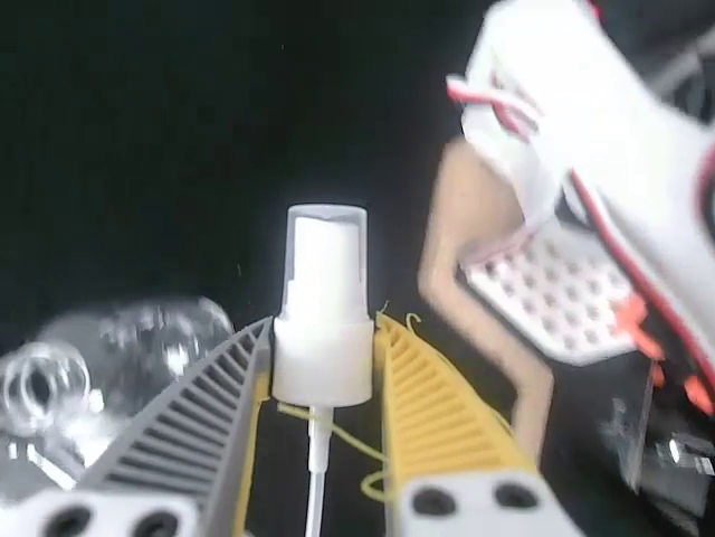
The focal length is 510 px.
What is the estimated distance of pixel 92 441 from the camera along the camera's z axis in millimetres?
248

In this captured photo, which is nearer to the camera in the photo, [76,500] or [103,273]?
[76,500]

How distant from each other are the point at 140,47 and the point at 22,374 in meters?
0.182

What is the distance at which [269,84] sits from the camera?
263 millimetres

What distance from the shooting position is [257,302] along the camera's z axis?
9.78 inches

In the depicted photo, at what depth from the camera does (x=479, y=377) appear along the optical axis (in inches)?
9.25

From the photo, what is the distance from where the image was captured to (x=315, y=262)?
12.1cm

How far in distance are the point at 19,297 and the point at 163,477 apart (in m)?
0.234

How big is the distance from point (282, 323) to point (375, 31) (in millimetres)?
193

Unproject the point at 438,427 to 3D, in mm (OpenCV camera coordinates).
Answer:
(17, 30, 93)

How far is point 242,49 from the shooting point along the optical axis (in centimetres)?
26.7

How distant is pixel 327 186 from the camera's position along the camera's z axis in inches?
9.87

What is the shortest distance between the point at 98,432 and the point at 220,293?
0.089 m

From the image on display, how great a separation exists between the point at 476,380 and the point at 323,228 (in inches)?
5.74

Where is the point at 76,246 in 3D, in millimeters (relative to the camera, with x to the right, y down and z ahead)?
(-140, -8, 266)

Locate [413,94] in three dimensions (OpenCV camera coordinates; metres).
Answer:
(0.034, -0.083, 0.253)

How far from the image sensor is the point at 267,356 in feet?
0.385

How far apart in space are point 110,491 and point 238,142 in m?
0.208

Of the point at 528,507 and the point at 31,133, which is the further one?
the point at 31,133

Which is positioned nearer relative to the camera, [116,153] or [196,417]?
[196,417]

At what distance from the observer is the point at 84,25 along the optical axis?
28.3cm
